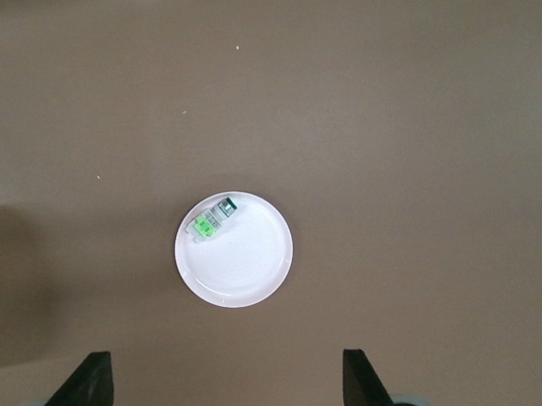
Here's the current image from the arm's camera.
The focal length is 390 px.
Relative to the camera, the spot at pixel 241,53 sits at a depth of 0.611 metres.
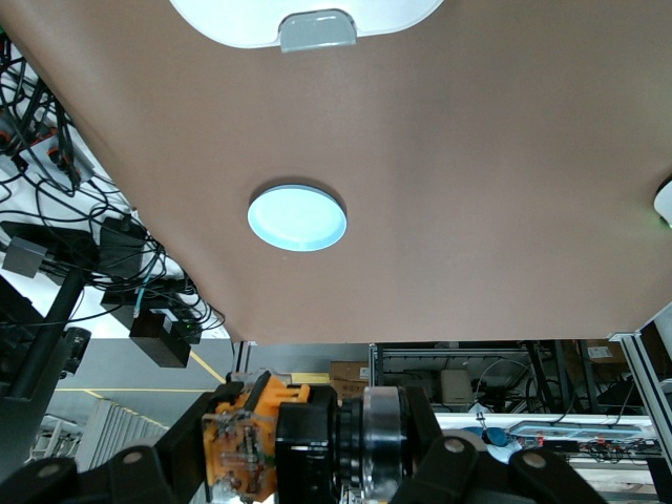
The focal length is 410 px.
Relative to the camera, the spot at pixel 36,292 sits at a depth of 1.061 metres.
